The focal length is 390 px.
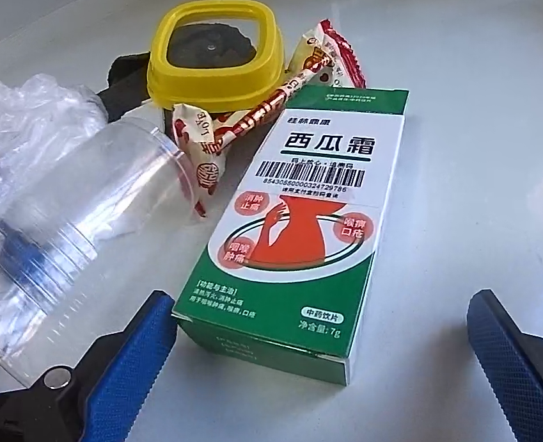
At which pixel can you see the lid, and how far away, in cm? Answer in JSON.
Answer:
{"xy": [215, 50], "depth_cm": 18.8}

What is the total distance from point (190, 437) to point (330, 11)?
1.042 ft

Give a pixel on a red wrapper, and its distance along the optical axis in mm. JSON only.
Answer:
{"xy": [269, 108], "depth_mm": 164}

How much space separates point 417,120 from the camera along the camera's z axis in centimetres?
18.3

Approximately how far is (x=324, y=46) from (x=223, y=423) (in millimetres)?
169

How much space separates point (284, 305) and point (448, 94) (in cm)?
15.9

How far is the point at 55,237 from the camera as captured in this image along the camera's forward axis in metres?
0.151

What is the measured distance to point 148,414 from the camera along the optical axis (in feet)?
0.374

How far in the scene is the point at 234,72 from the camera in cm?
16.4

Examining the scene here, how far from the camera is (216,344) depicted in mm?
116

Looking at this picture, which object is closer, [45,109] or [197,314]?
[197,314]

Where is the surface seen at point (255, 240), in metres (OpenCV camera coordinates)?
(-0.005, 0.006, 0.118)

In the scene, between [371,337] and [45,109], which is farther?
[45,109]

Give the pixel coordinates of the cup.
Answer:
(64, 236)

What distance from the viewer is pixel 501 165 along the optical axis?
15.2 cm

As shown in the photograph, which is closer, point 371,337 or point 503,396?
point 503,396

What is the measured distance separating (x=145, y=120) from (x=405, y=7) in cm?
24.4

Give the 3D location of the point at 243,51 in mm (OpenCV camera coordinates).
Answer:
(-16, -87, 190)

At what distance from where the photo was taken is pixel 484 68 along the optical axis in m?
0.205

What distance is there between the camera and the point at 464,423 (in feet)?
0.305
